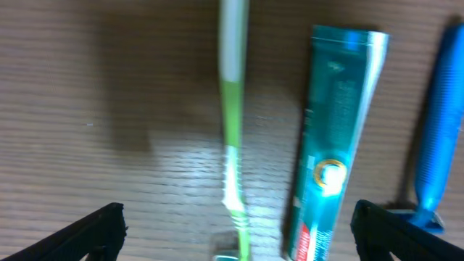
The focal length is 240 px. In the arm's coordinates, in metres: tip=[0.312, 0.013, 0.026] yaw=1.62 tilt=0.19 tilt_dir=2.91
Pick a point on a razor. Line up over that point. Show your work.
Razor: at (438, 130)
Spot straight below the gripper: (228, 177)
Error right in the picture ≈ 0.106 m
Error up in the picture ≈ 0.027 m
Picture right, in the arm's axes = (cos(yaw), sin(yaw)) = (cos(1.62), sin(1.62)) = (-0.049, 0.999)
Picture up, in the arm's axes = (-sin(yaw), cos(yaw)) = (-0.999, -0.049)
Move = error right × picture right + error up × picture up = 0.106 × (-0.049, 0.999) + 0.027 × (-0.999, -0.049) = (-0.032, 0.105) m
Goal = tip + move = (0.312, 0.013) + (-0.032, 0.105) = (0.280, 0.118) m
Length of the move = √((-0.032)² + 0.105²) = 0.110 m
Lined up before moving (within 0.02 m)? 0.110 ≥ 0.02, so no
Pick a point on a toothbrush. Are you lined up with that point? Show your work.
Toothbrush: at (232, 145)
Spot straight below the gripper: (228, 177)
Error right in the picture ≈ 0.002 m
Error up in the picture ≈ 0.018 m
Picture right, in the arm's axes = (cos(yaw), sin(yaw)) = (cos(1.62), sin(1.62)) = (-0.049, 0.999)
Picture up, in the arm's axes = (-sin(yaw), cos(yaw)) = (-0.999, -0.049)
Move = error right × picture right + error up × picture up = 0.002 × (-0.049, 0.999) + 0.018 × (-0.999, -0.049) = (-0.018, 0.001) m
Goal = tip + move = (0.312, 0.013) + (-0.018, 0.001) = (0.294, 0.014) m
Length of the move = √((-0.018)² + 0.001²) = 0.018 m
Lined up (within 0.02 m)? 0.018 < 0.02, so yes
